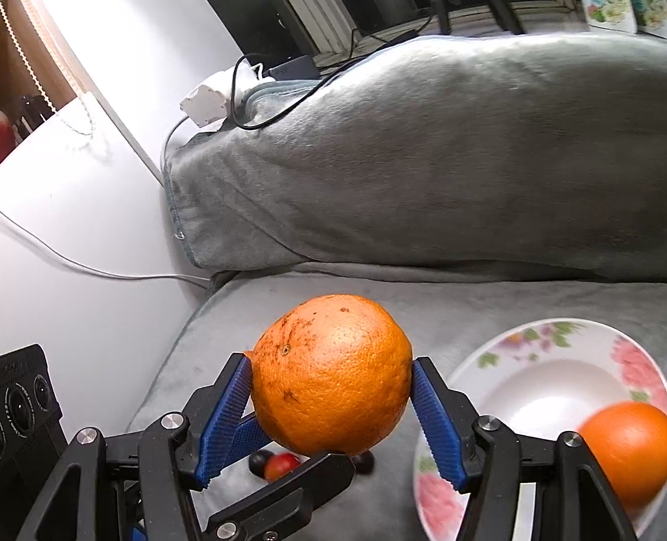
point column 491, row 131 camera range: 16 centimetres
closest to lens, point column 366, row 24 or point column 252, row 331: point column 252, row 331
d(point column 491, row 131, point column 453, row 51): 6 centimetres
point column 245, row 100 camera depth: 26 centimetres
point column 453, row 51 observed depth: 15 centimetres
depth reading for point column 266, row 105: 25 centimetres
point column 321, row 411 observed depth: 9 centimetres
